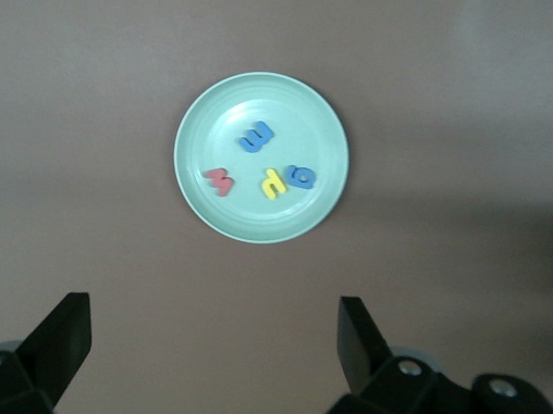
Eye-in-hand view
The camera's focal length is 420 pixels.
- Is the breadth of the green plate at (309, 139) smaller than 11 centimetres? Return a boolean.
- False
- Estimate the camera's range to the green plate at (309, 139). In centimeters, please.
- Maybe 49.6 centimetres.
